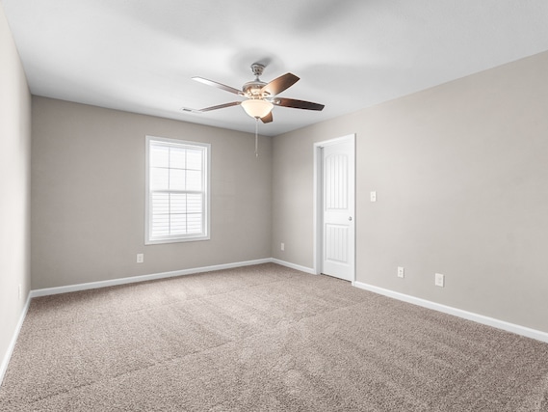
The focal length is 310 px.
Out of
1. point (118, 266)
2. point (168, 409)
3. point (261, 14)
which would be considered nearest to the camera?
point (168, 409)

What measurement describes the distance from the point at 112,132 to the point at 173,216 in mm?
1448

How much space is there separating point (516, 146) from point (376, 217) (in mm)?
1660

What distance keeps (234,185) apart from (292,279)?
1915 millimetres

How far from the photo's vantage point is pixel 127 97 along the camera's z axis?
382 cm

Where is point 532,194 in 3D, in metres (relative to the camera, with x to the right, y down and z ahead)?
(2.21, -0.10, 2.55)

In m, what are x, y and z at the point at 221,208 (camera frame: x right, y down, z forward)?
(-0.89, 0.05, 5.26)

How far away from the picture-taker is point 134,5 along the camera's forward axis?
2023 millimetres

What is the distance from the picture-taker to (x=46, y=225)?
152 inches

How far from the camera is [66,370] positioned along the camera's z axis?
2.17 metres

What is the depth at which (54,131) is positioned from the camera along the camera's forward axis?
388 centimetres

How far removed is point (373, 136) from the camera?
12.9 feet

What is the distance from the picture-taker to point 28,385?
200 cm

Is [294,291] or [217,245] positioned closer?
[294,291]

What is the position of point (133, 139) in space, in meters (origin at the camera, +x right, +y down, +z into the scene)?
(-1.98, -0.94, 4.43)

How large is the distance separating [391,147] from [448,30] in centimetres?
162

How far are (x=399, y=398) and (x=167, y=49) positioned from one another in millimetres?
3038

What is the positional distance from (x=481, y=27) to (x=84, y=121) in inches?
173

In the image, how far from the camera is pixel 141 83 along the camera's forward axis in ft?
11.0

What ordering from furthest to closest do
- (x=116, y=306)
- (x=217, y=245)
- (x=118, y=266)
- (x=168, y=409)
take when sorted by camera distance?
(x=217, y=245), (x=118, y=266), (x=116, y=306), (x=168, y=409)

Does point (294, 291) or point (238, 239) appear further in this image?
point (238, 239)

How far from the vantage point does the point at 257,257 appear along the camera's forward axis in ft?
18.6

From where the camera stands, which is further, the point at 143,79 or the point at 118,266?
the point at 118,266
